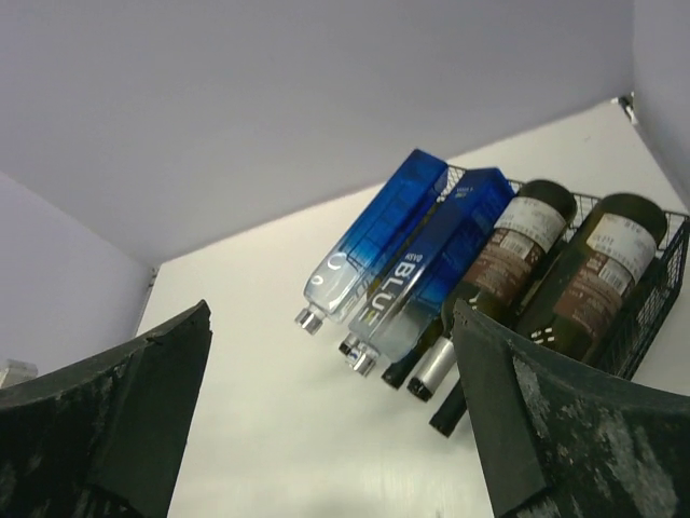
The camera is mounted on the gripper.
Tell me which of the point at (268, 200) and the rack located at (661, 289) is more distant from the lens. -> The point at (268, 200)
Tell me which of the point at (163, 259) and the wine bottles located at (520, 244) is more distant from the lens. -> The point at (163, 259)
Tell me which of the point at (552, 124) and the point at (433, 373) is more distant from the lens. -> The point at (552, 124)
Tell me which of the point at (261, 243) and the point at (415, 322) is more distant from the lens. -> The point at (261, 243)
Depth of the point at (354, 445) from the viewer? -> Approx. 23.8in
